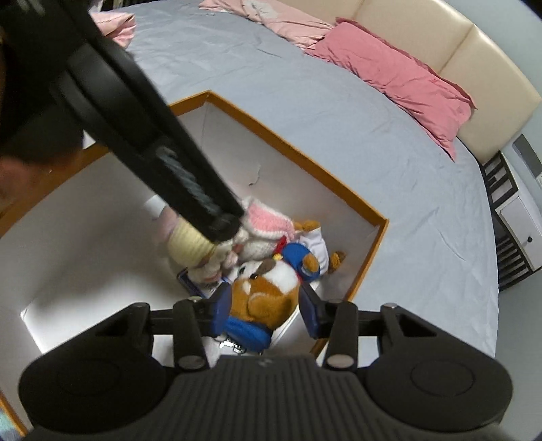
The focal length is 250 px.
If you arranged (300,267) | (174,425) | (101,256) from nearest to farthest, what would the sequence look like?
1. (174,425)
2. (300,267)
3. (101,256)

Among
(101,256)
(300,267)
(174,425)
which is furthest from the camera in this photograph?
(101,256)

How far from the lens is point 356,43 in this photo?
30.04 inches

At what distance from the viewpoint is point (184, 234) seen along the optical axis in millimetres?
200

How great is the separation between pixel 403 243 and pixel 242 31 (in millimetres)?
857

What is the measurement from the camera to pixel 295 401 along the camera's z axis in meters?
0.04

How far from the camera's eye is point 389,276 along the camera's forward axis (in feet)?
1.07

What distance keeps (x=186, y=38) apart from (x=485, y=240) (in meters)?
1.02

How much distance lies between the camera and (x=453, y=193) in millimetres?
548

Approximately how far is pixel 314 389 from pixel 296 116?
19.28 inches

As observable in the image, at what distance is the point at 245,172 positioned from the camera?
0.834ft

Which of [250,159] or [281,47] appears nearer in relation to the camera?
[250,159]

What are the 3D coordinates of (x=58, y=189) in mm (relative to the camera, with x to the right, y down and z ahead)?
(-158, -28, 143)

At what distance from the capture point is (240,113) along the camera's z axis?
22.1cm

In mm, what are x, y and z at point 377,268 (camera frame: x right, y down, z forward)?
(153, 59, 326)

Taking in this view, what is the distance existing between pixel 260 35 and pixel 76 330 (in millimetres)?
977

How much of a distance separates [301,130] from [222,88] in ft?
0.60

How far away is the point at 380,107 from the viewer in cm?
66.3

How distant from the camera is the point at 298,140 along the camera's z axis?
0.42m

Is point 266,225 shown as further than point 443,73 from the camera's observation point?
No

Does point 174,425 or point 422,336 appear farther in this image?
point 422,336

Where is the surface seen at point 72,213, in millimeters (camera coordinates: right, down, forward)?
(-166, -11, 170)

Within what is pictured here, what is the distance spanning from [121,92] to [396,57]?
107.1cm
